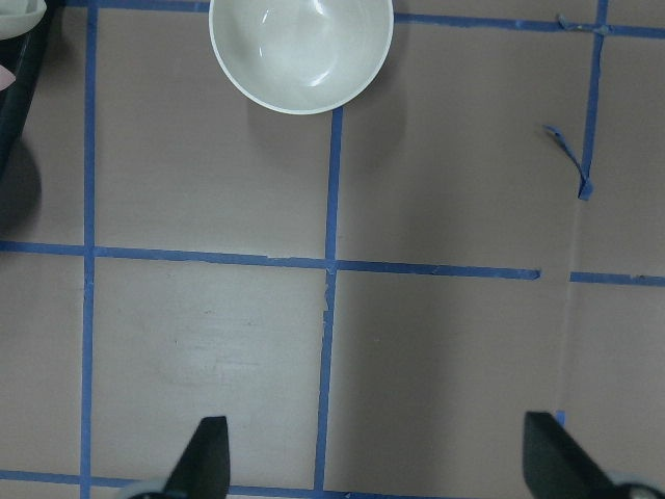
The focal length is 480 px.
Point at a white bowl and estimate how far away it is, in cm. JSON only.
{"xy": [300, 47], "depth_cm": 45.3}
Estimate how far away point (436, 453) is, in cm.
49.6
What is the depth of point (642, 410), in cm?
49.0
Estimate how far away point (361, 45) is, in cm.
43.3
